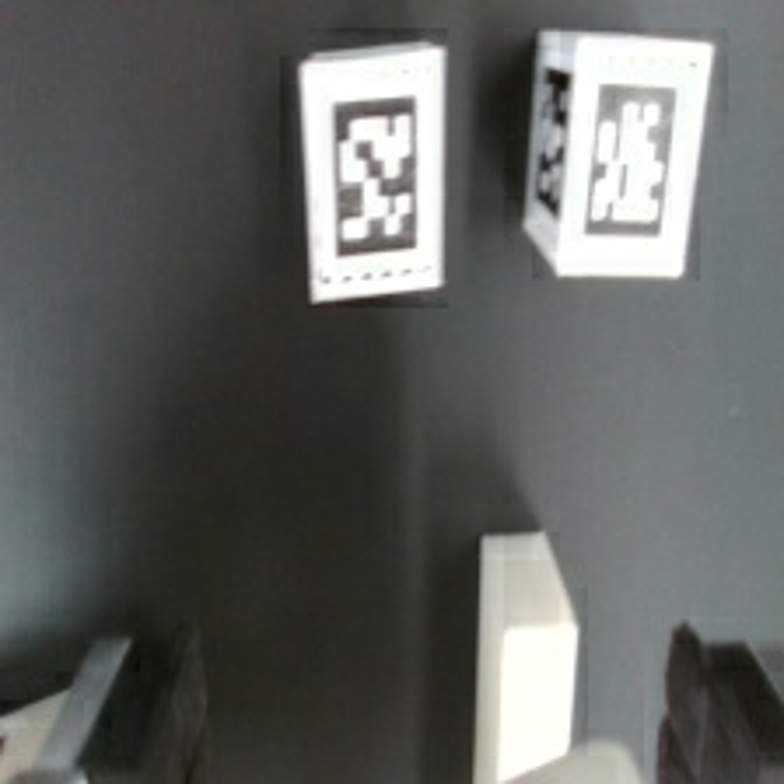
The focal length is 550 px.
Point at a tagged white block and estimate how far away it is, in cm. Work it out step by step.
Location: (372, 117)
Edges: (306, 171), (442, 171)
Size in pixels = 442 - 306 = 136 px
Real size ≈ 3.2 cm
Distance = focal length × real size / size in pixels = 550 × 3.2 / 136 = 12.9 cm
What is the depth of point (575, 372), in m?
0.17
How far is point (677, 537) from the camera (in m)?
0.19
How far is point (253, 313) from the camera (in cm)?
16.2
